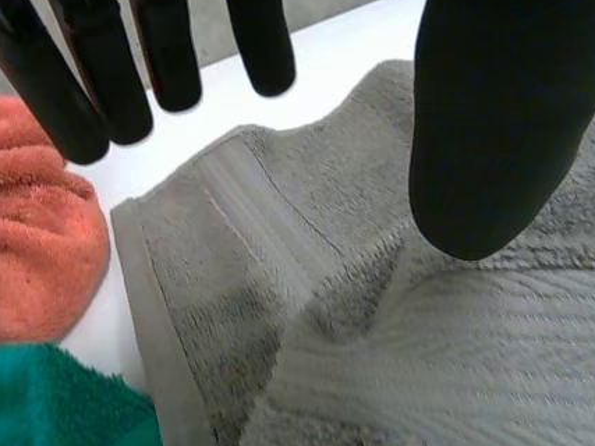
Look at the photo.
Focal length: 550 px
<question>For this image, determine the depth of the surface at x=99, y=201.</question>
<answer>About 0.363 m.</answer>
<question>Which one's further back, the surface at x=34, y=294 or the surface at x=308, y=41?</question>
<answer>The surface at x=308, y=41 is the more distant one.</answer>
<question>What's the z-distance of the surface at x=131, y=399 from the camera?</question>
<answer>Estimated at 0.197 m.</answer>
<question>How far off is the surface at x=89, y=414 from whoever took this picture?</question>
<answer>It's roughly 0.185 m from the lens.</answer>
